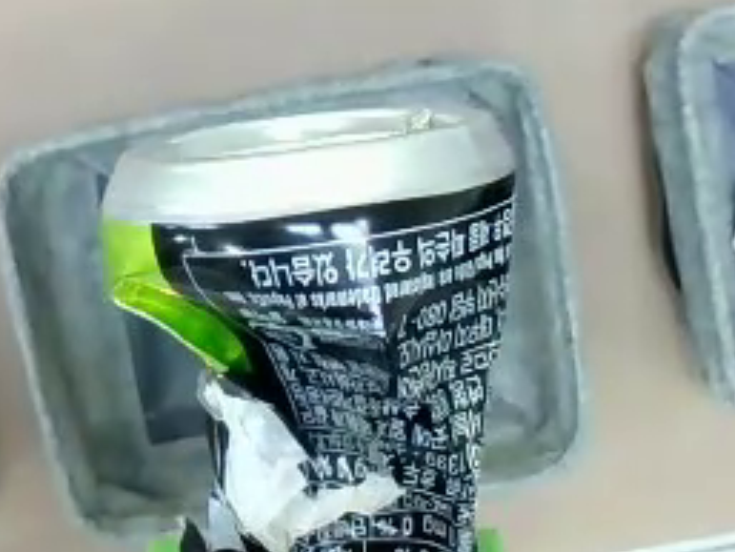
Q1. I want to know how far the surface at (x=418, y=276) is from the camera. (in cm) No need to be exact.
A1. 12

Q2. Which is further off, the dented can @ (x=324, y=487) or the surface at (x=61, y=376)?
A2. surface at (x=61, y=376)

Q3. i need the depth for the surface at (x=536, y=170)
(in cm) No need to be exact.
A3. 53

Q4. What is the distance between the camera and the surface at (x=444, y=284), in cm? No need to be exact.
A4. 12

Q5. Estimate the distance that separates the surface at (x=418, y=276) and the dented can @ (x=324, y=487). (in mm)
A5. 28

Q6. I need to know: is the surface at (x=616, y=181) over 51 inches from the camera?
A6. No.

